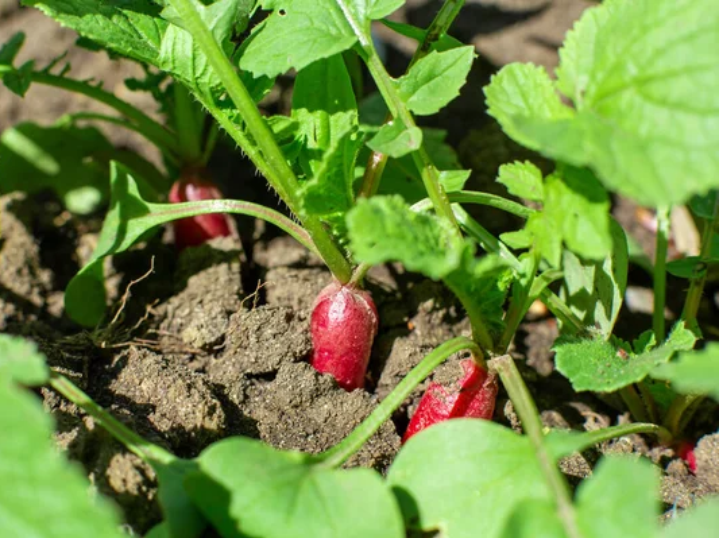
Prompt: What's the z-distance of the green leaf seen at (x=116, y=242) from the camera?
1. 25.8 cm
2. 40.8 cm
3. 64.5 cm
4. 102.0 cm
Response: 2

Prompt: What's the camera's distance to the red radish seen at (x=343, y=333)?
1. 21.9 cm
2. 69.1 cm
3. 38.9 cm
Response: 3

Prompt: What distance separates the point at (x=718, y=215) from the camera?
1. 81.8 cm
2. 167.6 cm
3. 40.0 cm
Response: 3

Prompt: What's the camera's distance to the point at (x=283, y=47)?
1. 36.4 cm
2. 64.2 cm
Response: 1

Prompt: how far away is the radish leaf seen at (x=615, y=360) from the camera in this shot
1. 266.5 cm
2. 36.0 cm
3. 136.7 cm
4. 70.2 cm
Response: 2

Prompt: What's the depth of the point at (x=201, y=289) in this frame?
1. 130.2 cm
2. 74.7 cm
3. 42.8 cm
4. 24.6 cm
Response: 3

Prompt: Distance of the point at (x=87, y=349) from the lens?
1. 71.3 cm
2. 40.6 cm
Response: 2

